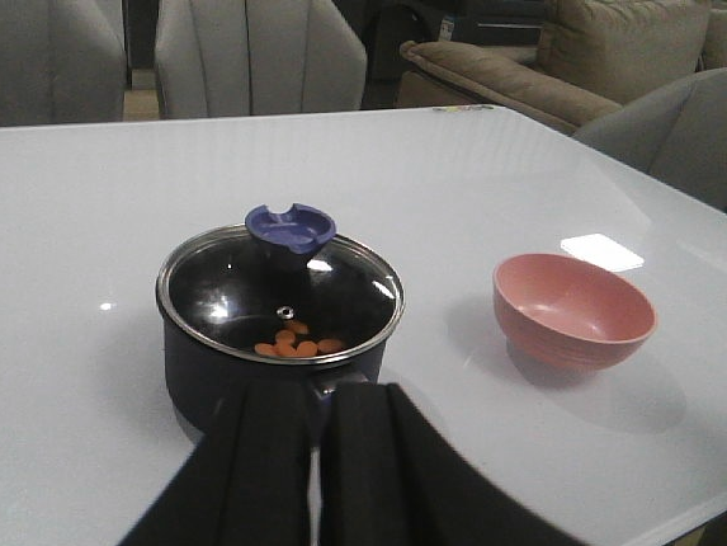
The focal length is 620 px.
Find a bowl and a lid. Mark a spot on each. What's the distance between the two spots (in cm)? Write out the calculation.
Bowl: at (565, 310), depth ≈ 57.9 cm
Lid: at (260, 304), depth ≈ 42.9 cm
Difference across the image ≈ 26.6 cm
Depth difference = 57.9 - 42.9 = 15.0 cm
Straight-line distance = √(difference across the image² + depth difference²) = √(26.6² + 15.0²) = 30.5 cm
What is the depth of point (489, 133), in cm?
108.5
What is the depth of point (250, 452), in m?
0.092
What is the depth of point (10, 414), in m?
0.433
